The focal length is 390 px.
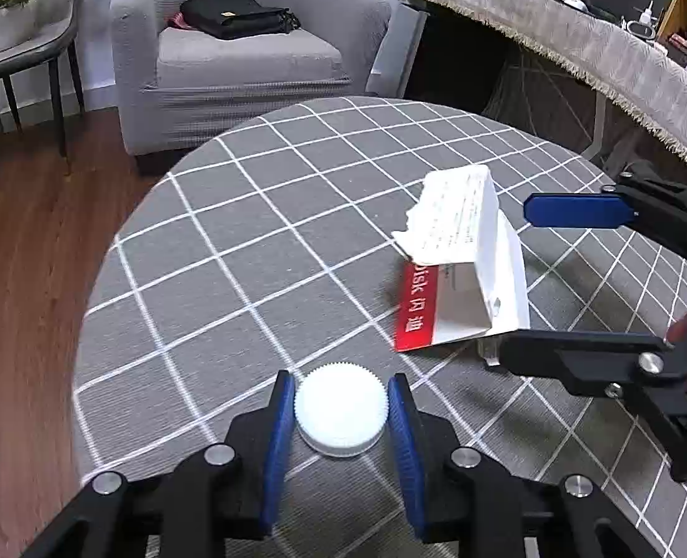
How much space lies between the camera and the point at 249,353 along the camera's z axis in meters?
0.140

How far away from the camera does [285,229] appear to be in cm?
18.6

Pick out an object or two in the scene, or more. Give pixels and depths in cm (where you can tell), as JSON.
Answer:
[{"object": "potted plant", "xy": [25, 4]}, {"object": "cloth-covered long table", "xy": [563, 22], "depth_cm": 72.8}, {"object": "grey armchair", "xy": [232, 54], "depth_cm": 79.2}, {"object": "red strip", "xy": [416, 303], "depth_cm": 16.3}, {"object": "round checked table", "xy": [232, 272], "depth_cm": 16.2}, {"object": "white ribbed bottle cap", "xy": [341, 413], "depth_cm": 11.4}]

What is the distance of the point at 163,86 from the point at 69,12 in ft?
2.023

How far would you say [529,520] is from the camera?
0.200 ft

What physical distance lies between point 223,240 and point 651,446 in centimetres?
24.5

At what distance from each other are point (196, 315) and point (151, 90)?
0.856 m

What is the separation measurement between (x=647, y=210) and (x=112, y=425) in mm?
235

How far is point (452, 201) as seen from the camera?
0.147 meters

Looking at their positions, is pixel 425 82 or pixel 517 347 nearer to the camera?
pixel 517 347

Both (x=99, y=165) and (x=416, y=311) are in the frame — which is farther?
(x=99, y=165)

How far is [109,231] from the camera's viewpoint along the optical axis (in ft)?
2.727

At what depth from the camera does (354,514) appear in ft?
0.354

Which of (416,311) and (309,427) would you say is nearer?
(309,427)

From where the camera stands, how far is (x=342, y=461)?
0.392 feet

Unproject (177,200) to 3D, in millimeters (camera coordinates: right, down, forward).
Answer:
(-87, -41, 185)

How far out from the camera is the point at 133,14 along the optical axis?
576 mm

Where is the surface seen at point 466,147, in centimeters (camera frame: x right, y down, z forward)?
(10.1, -10.9, 29.2)
